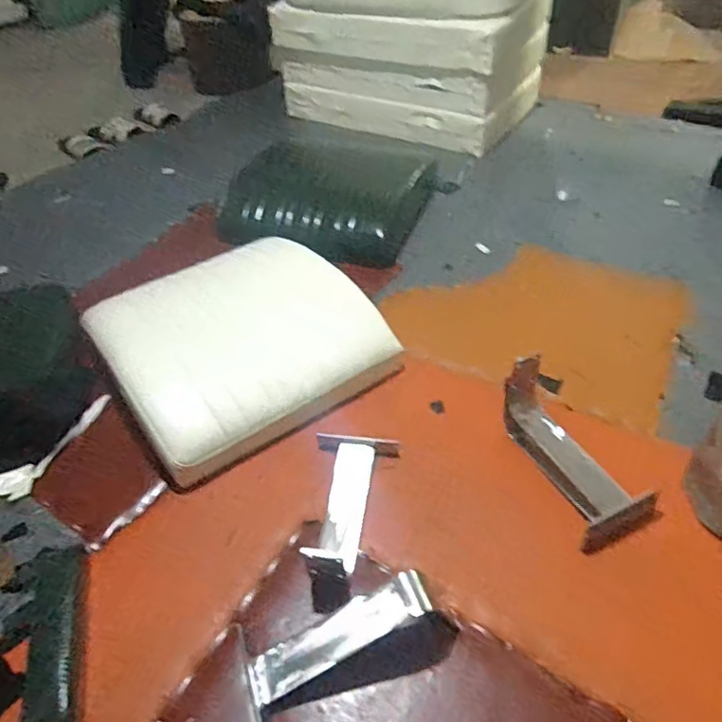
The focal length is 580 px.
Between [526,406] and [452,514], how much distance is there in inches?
8.95

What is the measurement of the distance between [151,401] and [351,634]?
1.723 ft

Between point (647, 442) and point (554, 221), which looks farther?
point (554, 221)

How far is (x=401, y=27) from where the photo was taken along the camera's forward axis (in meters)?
1.80

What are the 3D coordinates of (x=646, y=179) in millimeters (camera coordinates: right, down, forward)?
(844, -536, 1700)

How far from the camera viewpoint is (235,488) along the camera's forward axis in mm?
1004

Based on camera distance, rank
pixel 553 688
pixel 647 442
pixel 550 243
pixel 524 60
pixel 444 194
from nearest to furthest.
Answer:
1. pixel 553 688
2. pixel 647 442
3. pixel 550 243
4. pixel 444 194
5. pixel 524 60

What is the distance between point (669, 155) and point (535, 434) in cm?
132.2

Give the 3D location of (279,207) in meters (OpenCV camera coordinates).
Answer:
(-0.218, -0.412, 1.550)

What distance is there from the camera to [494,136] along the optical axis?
2013 mm

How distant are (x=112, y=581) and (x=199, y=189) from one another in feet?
5.21

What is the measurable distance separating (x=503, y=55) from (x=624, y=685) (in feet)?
5.90

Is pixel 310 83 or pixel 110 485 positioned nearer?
pixel 110 485

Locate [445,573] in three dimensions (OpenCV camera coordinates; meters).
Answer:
(0.130, 0.326, 0.881)

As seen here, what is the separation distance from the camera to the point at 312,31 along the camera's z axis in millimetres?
2066

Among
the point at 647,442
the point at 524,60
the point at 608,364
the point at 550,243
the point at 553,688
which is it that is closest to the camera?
the point at 553,688

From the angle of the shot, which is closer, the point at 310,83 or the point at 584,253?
the point at 584,253

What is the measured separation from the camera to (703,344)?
1.16 metres

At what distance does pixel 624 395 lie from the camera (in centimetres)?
140.0

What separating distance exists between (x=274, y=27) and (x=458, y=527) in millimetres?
2004

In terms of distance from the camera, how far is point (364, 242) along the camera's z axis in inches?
57.94

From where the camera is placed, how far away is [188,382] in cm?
104.3

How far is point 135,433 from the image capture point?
1.12m
